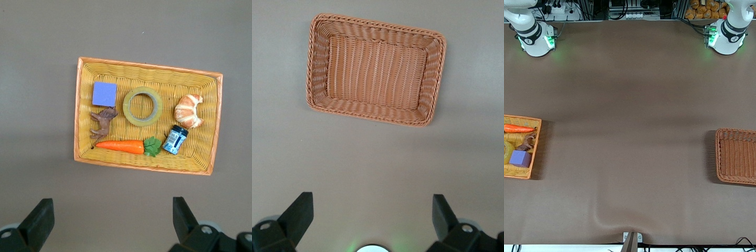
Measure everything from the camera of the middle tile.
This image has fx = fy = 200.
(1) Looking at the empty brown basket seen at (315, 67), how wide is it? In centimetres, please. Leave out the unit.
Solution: 24.4
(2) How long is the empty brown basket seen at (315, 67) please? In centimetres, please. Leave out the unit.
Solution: 34.7
